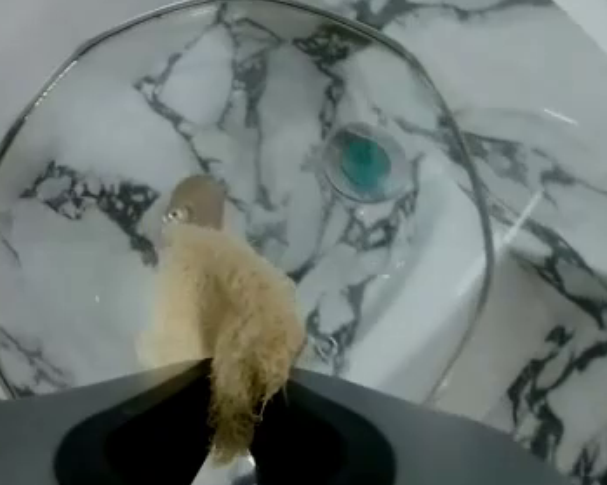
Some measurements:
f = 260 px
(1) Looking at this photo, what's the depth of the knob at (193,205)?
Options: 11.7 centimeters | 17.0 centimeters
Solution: 17.0 centimeters
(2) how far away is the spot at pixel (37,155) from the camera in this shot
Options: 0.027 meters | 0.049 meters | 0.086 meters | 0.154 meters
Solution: 0.154 meters
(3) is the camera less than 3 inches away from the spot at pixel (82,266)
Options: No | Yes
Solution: No
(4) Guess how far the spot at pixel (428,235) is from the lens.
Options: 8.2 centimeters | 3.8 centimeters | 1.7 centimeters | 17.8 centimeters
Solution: 17.8 centimeters
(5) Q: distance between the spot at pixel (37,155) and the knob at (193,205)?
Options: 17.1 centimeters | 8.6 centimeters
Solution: 17.1 centimeters
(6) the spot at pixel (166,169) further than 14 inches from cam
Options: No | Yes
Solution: No
